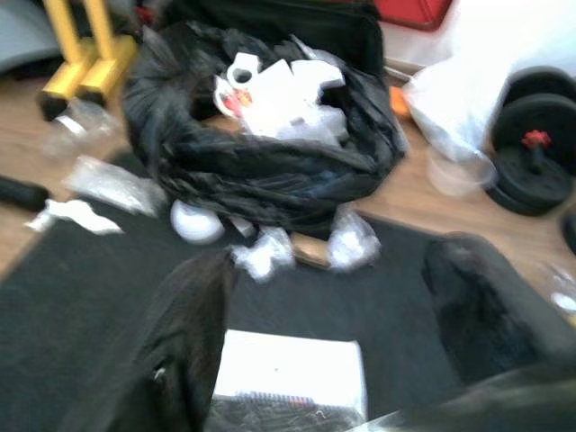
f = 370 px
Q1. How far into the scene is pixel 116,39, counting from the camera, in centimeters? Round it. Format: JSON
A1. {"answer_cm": 102}

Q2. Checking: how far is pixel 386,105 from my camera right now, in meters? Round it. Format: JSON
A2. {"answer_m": 0.70}

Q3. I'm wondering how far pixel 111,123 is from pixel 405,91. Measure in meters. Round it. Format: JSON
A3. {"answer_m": 0.81}

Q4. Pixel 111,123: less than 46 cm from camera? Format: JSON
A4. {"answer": false}

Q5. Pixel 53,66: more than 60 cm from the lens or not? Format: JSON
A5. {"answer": true}

